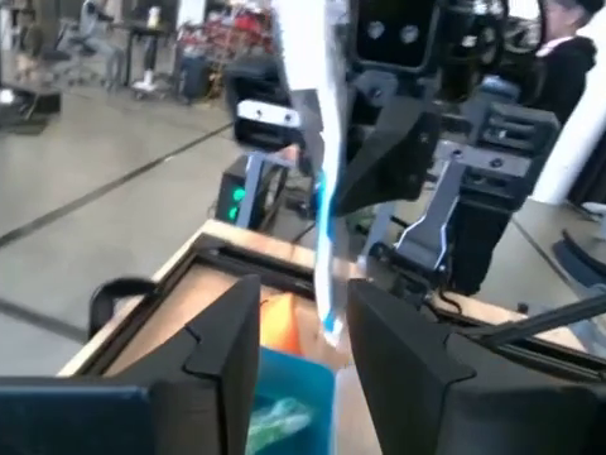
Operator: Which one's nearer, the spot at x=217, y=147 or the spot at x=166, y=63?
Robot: The spot at x=217, y=147.
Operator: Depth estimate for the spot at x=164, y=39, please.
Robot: About 5.2 meters.
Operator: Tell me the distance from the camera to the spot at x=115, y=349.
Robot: About 0.5 meters.
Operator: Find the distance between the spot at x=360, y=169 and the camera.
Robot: About 0.2 meters.
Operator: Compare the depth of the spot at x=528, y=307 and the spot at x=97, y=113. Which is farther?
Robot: The spot at x=97, y=113.
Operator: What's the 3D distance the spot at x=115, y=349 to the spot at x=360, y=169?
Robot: About 0.4 meters.
